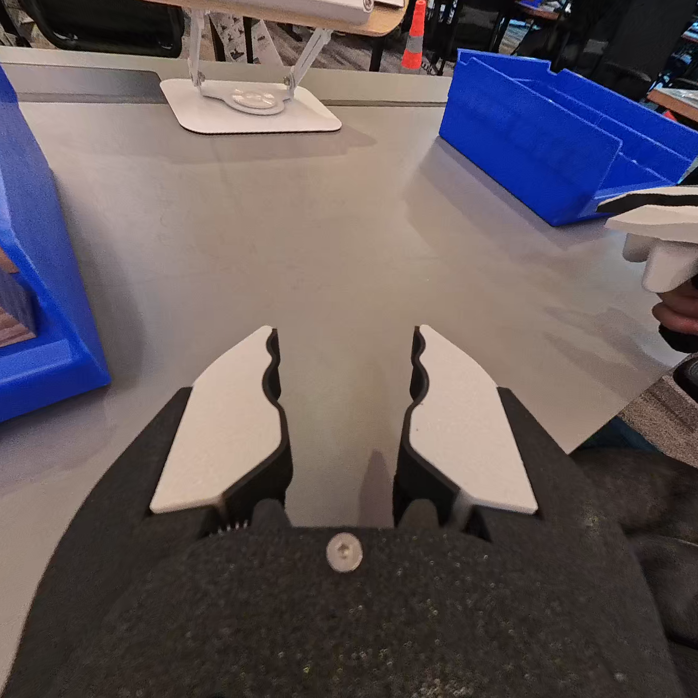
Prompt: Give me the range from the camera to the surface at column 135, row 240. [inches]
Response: 9.7 inches

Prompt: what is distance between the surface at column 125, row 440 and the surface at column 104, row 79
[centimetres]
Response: 52.1 centimetres

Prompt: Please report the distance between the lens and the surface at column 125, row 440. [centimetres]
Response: 16.1 centimetres

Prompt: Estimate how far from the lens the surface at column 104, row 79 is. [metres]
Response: 0.397 metres

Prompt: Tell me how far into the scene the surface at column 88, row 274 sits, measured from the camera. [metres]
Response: 0.218 metres

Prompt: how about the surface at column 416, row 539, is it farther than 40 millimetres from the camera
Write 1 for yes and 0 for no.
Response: 1

